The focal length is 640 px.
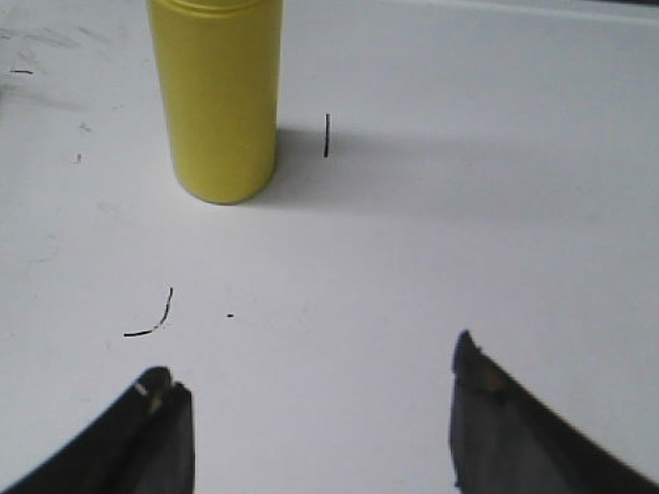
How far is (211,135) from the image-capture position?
0.333 metres

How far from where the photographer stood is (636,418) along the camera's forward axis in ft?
1.143

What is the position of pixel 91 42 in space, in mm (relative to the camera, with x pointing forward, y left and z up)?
(450, 169, 145)

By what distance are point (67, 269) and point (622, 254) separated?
329 millimetres

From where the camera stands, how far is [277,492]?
309 mm

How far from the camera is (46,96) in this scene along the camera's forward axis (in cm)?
42.0

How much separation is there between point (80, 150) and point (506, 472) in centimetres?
37.1

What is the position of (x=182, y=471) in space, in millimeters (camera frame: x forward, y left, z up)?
(107, 24, -37)

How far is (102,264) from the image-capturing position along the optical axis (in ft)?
1.185

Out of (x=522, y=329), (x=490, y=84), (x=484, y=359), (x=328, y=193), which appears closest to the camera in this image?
(x=484, y=359)

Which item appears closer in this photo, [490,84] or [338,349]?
[338,349]

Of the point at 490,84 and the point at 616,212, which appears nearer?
the point at 616,212

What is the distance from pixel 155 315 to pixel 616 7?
1.443 feet

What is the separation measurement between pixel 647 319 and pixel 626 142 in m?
0.137

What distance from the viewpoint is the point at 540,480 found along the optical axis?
0.251 feet

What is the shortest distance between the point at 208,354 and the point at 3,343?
0.347 ft

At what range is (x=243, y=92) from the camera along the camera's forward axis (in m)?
0.310

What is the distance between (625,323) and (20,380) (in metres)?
0.330

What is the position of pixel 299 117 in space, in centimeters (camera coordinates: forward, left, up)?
(43.5, 2.0, 8.8)

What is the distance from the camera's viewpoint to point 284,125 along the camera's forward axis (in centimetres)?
43.0

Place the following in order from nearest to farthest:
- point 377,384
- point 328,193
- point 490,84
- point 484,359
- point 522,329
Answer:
point 484,359 → point 377,384 → point 522,329 → point 328,193 → point 490,84

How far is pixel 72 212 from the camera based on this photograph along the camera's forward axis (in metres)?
0.376
